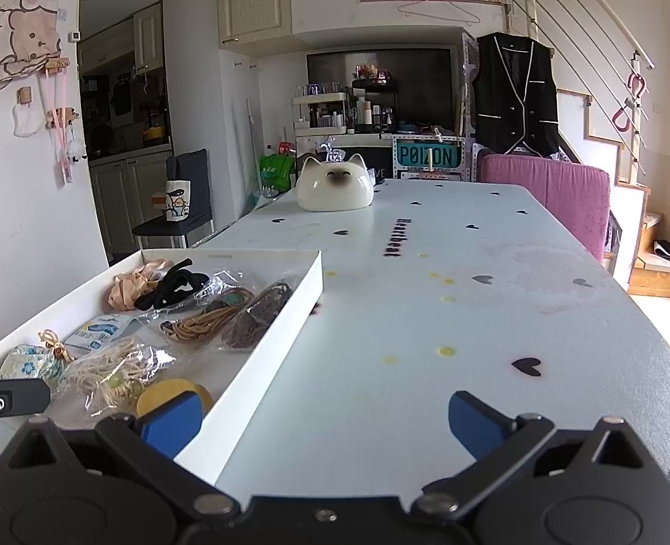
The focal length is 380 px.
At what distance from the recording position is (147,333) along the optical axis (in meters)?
0.370

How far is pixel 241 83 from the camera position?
7.473 ft

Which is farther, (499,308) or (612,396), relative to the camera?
(499,308)

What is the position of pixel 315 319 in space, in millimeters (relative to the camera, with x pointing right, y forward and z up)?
(-20, 398, -50)

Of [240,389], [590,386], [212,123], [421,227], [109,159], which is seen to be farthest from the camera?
[109,159]

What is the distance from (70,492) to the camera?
1.84 inches

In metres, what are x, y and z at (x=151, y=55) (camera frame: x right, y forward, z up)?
(-1.241, 2.106, 1.521)

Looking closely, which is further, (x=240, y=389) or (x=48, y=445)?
(x=240, y=389)

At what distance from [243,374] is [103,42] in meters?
3.186

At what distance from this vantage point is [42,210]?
3.527ft

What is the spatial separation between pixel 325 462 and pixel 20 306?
4.389 feet

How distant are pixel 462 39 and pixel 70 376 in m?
2.198

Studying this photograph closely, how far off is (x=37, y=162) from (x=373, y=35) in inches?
74.45

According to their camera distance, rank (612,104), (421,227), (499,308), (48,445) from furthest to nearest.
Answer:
(612,104)
(421,227)
(499,308)
(48,445)

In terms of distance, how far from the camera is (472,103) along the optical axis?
1.809 meters

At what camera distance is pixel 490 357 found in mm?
319

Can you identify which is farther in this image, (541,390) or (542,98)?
(542,98)

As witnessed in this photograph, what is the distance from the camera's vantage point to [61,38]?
975 mm

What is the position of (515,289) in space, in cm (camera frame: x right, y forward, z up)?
(22.9, 44.5, -1.9)

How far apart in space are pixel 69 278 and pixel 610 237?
277.0 cm

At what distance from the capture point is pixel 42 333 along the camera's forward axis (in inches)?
11.54

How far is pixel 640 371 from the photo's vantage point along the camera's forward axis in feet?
0.883

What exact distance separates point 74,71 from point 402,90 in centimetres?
191.0
